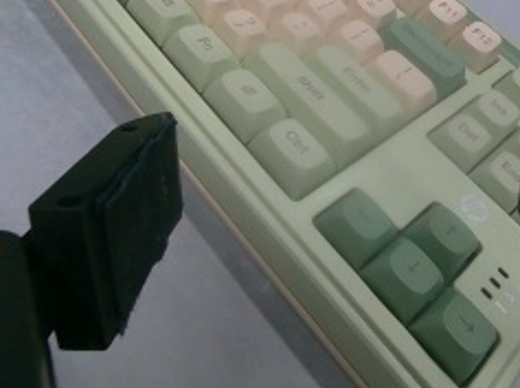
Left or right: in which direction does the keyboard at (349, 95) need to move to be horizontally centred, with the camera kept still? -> Left
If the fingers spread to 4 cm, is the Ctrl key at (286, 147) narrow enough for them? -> Yes
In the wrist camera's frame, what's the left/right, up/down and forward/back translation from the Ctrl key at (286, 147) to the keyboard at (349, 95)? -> 2.0 cm right, 1.7 cm up, 2.2 cm forward
